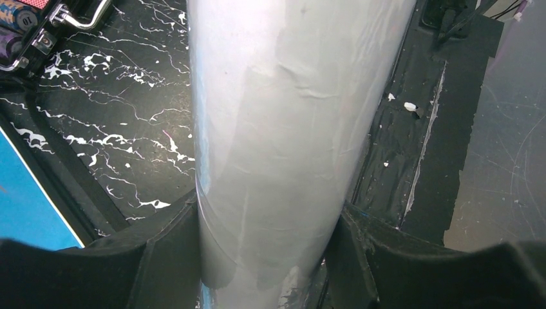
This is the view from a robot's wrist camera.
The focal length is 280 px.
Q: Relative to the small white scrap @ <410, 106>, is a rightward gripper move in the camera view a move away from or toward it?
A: Toward.
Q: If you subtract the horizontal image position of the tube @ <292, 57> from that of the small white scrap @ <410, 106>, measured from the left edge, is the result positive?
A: Yes.
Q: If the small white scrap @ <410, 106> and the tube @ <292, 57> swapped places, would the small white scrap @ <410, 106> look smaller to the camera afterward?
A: No.
